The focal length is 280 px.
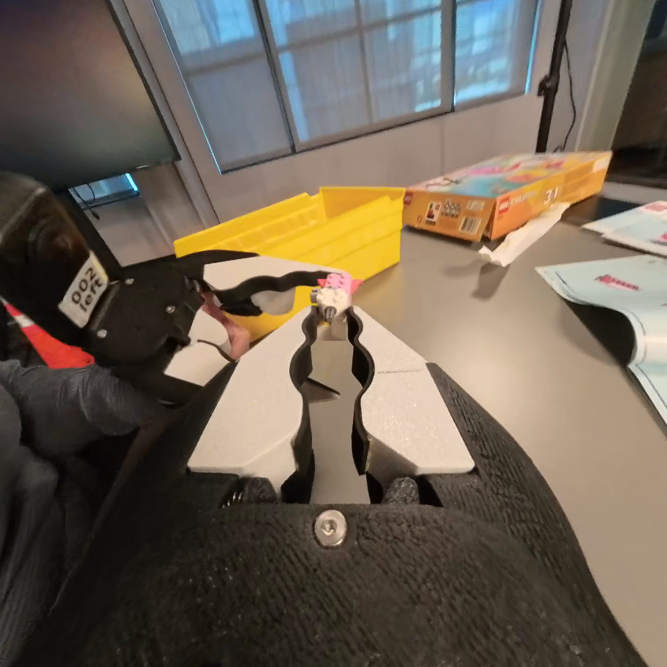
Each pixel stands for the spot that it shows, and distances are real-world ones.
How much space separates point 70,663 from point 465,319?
314mm

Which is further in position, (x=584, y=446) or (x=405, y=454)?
(x=584, y=446)

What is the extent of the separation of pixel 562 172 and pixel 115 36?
157.6cm

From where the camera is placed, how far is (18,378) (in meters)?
0.27

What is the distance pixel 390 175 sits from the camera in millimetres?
2803

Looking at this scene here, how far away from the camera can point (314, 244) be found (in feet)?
1.08

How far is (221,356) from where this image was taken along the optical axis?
0.17 meters

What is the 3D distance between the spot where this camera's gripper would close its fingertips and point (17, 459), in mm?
274

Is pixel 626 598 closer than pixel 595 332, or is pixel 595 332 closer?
pixel 626 598

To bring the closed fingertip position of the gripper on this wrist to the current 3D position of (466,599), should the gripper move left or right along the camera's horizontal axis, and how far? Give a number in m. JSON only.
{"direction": "right", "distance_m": 0.020}

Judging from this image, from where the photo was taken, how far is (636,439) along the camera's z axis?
0.555 feet

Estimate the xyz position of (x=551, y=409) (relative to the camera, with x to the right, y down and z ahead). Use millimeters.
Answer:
(152, 53, 195)

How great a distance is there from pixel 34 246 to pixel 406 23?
3394 mm

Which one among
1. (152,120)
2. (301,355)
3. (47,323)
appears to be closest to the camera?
(301,355)

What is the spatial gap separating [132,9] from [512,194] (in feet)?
10.19

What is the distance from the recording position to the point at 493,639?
1.52 inches

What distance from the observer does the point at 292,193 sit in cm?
275.3

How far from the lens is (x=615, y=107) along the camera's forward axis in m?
2.44

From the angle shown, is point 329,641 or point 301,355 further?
point 301,355

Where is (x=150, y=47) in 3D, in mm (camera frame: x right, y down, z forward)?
(-1366, -2130, 2086)

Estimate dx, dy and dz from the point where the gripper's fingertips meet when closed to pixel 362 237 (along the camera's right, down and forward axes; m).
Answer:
(0.039, -0.113, 0.214)

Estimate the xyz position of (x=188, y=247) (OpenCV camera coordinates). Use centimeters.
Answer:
(-22.0, -13.0, 42.5)

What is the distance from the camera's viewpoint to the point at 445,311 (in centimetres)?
31.1

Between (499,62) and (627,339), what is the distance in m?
3.60

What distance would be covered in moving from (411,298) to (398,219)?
12.4 centimetres

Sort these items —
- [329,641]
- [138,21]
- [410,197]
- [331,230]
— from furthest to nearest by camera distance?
[138,21] → [410,197] → [331,230] → [329,641]

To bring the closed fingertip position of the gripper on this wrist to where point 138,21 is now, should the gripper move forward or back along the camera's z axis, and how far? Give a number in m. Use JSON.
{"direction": "forward", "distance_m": 1.851}
